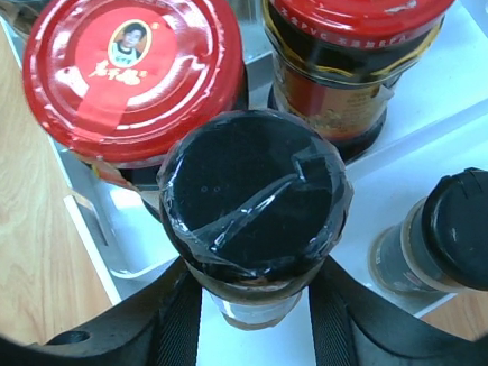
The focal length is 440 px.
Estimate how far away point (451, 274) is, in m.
0.142
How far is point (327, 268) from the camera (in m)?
0.124
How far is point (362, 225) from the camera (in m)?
0.249
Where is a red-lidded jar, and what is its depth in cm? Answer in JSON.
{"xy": [134, 58], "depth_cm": 12.5}
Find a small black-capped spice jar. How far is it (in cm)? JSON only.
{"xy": [256, 191], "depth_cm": 8.9}
